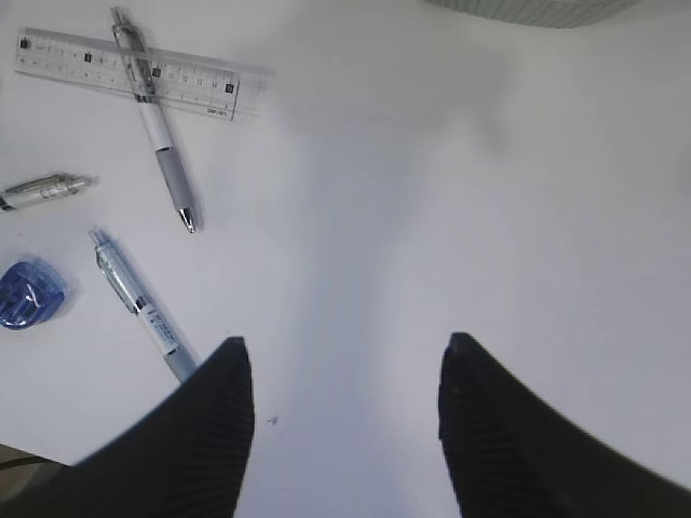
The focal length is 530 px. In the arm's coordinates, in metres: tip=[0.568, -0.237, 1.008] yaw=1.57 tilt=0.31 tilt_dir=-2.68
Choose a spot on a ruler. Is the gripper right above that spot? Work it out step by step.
Ruler: pixel (192, 83)
Spot straight below the gripper: (383, 228)
Gap right in the image ≈ -0.118 m
Gap up in the image ≈ 0.088 m
Image right, in the arm's axes = (cos(yaw), sin(yaw)) = (cos(1.57), sin(1.57)) = (0.001, 1.000)
Image up, in the arm's axes = (-sin(yaw), cos(yaw)) = (-1.000, 0.001)
Move = gap right × image right + gap up × image up = -0.118 × (0.001, 1.000) + 0.088 × (-1.000, 0.001) = (-0.088, -0.118) m
Goal = tip + move = (0.568, -0.237) + (-0.088, -0.118) = (0.480, -0.355) m
Length of the move = √((-0.088)² + (-0.118)²) = 0.147 m
Lined up (within 0.02 m)? 0.147 ≥ 0.02, so no
